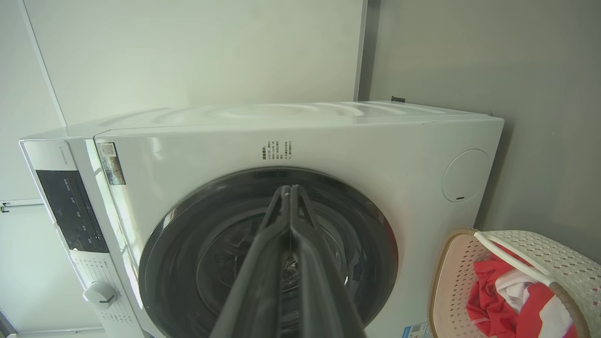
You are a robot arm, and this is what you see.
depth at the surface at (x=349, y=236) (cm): 44.9
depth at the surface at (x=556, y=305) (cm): 29.7
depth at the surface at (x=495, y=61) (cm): 45.3
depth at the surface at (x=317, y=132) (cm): 38.1
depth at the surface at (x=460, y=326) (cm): 48.3
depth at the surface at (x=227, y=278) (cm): 49.7
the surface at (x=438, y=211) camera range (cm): 46.5
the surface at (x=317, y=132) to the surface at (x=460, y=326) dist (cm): 51.3
